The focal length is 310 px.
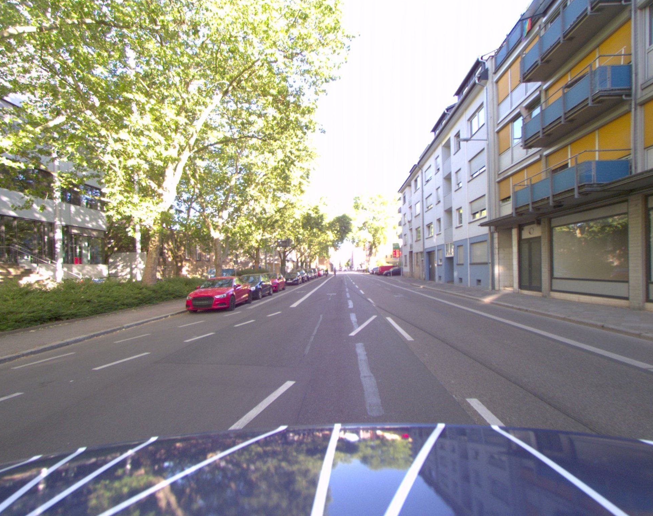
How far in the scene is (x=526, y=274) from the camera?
46.5 ft

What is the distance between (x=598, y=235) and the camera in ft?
40.4

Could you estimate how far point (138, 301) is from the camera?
13.3 m

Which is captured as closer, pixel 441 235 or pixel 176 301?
pixel 176 301

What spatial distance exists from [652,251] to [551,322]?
129 inches

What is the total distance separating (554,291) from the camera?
12197 millimetres

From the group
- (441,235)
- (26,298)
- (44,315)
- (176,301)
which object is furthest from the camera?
(441,235)

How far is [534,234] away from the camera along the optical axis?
13623 mm

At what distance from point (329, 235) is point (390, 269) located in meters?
13.9

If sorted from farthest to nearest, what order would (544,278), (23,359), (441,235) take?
(441,235) → (544,278) → (23,359)

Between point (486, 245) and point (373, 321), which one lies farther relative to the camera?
point (486, 245)

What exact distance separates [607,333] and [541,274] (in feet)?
22.1

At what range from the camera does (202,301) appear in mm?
11916

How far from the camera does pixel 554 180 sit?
403 inches

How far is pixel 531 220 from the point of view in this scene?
1369 cm

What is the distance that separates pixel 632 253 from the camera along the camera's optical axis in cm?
877

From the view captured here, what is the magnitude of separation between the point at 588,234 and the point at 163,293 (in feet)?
62.8

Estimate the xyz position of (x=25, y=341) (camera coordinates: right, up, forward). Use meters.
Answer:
(-7.65, -2.16, 8.04)

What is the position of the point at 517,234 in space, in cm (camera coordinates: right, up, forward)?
(947, 110, 1476)

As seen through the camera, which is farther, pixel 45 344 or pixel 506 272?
pixel 506 272

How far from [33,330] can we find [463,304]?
14925 mm

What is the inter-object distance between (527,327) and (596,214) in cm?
539

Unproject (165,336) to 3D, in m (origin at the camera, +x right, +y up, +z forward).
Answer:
(-4.46, -2.19, 8.62)
